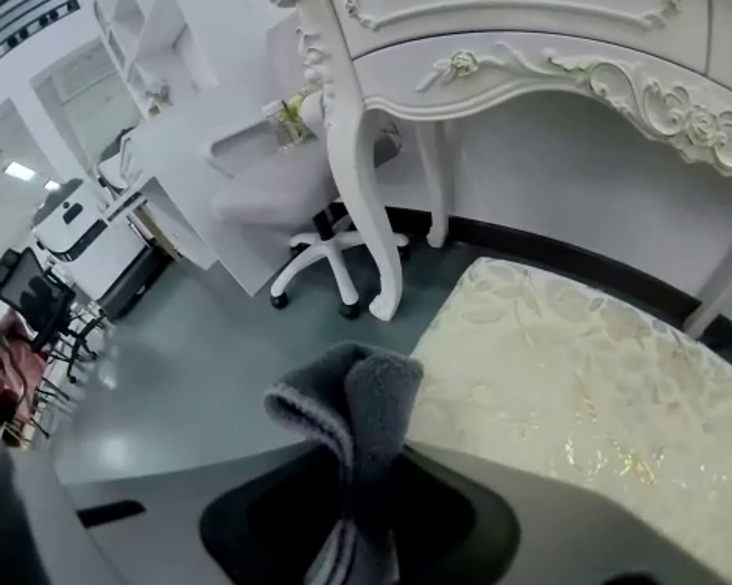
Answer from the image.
I need to know: is the point at (262, 291) nearer the camera than the point at (321, 310) is?
nope
Of the point at (489, 283) and the point at (220, 224), which is a longer way from the camera?
That would be the point at (220, 224).
Is the point at (259, 391) nearer the camera than the point at (249, 235) is?
yep
Tell me the distance between the camera and the point at (232, 325). Give it in meters.
The point at (232, 325) sits about 0.916 m away.
Find the real distance, not the image one, between the point at (232, 325) and the point at (262, 291). Give it in meters.
0.198 m
